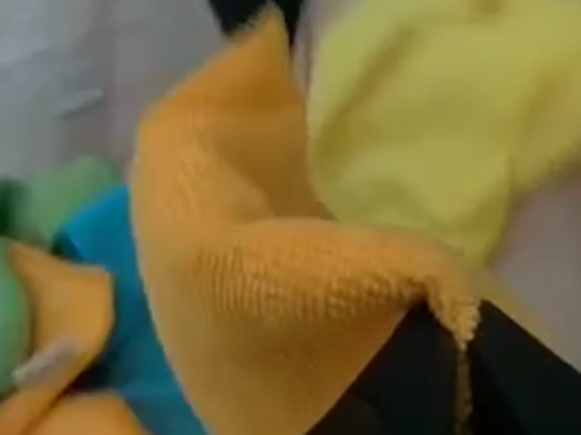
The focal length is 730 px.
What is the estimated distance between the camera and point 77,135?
43.7 centimetres

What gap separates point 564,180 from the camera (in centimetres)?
34.2

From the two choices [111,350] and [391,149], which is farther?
[391,149]

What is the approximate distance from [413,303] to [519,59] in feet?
0.996

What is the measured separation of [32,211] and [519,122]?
0.238 meters

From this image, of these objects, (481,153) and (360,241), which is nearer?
(360,241)

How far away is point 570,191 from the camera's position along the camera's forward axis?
33.9 centimetres

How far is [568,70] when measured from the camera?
35.6cm

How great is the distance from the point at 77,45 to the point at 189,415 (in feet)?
0.978

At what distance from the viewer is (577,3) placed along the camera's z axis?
391 millimetres

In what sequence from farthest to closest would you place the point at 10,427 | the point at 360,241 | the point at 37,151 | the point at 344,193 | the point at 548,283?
the point at 37,151 → the point at 344,193 → the point at 548,283 → the point at 10,427 → the point at 360,241

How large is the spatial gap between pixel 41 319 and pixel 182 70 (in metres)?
0.199

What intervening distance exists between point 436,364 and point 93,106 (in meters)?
0.398

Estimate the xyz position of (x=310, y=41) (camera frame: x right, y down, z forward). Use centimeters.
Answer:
(1.4, -10.6, 43.9)

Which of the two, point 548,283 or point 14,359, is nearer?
point 14,359

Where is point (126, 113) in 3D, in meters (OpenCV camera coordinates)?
(-0.092, -0.060, 0.437)

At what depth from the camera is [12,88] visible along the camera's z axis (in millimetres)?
472

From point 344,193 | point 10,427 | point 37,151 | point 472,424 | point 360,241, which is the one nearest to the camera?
point 472,424

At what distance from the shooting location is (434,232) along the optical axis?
329 mm

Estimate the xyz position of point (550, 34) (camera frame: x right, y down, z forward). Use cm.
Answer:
(14.0, -9.9, 37.5)

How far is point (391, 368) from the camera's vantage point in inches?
3.13

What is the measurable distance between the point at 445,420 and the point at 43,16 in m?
0.495

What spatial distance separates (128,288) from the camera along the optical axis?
0.941 feet
